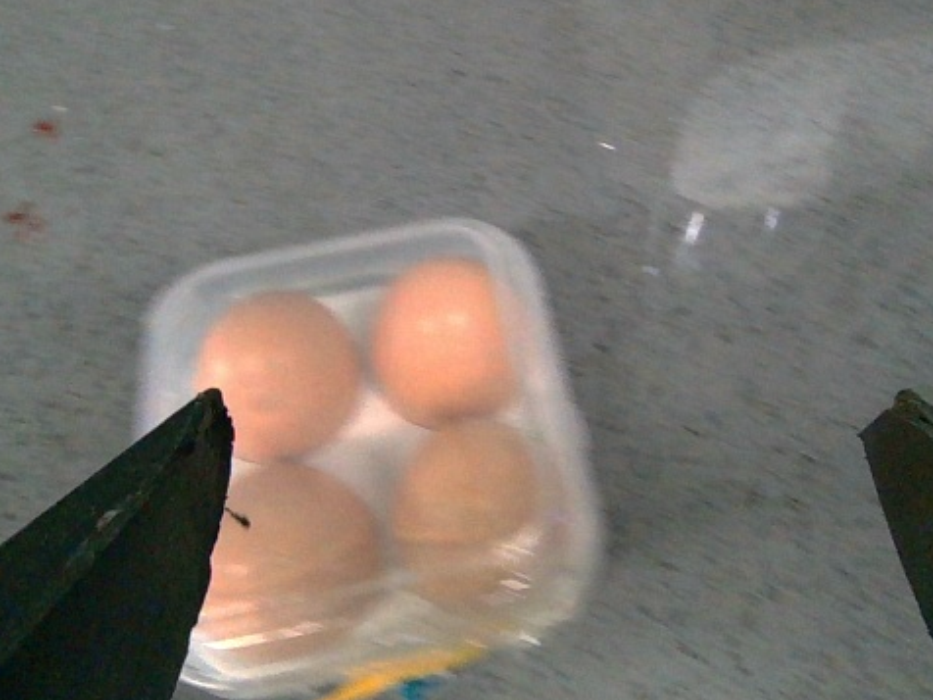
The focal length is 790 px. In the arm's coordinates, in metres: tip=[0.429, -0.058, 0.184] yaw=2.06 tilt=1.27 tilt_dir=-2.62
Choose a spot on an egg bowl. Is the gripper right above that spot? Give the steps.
Egg bowl: pixel (304, 626)
Where the gripper would land: (545, 679)
Gap right in the image ≈ -0.048 m
Gap up in the image ≈ -0.003 m
Image right, in the arm's axes = (cos(yaw), sin(yaw)) = (cos(2.06), sin(2.06)) = (-0.470, 0.883)
Image up, in the arm's axes = (-sin(yaw), cos(yaw)) = (-0.883, -0.470)
Move = gap right * image right + gap up * image up = -0.048 * (-0.470, 0.883) + (-0.003) * (-0.883, -0.470) = (0.025, -0.041) m
Goal = tip + move = (0.429, -0.058) + (0.025, -0.041) = (0.454, -0.099) m
Distance to move = sqrt(0.025^2 + (-0.041)^2) = 0.048 m
Lined up (within 0.02 m)? 0.048 >= 0.02, so no
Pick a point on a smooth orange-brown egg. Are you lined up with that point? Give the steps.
Smooth orange-brown egg: pixel (294, 561)
Where the gripper would land: (545, 679)
Gap right in the image ≈ -0.049 m
Gap up in the image ≈ 0.007 m
Image right, in the arm's axes = (cos(yaw), sin(yaw)) = (cos(2.06), sin(2.06)) = (-0.470, 0.883)
Image up, in the arm's axes = (-sin(yaw), cos(yaw)) = (-0.883, -0.470)
Move = gap right * image right + gap up * image up = -0.049 * (-0.470, 0.883) + 0.007 * (-0.883, -0.470) = (0.017, -0.047) m
Goal = tip + move = (0.429, -0.058) + (0.017, -0.047) = (0.446, -0.105) m
Distance to move = sqrt(0.017^2 + (-0.047)^2) = 0.050 m
Lined up (within 0.02 m)? 0.050 >= 0.02, so no
